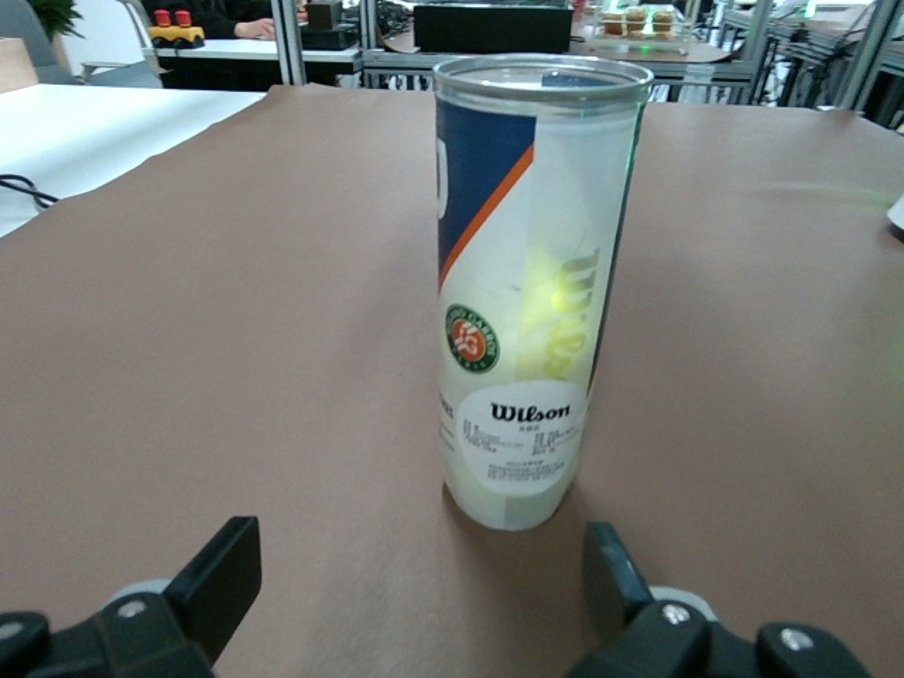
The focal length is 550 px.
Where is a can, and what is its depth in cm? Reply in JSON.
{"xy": [538, 130], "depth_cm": 16.2}
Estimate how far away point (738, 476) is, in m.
0.311
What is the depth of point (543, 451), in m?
0.245
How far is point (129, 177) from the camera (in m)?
0.719
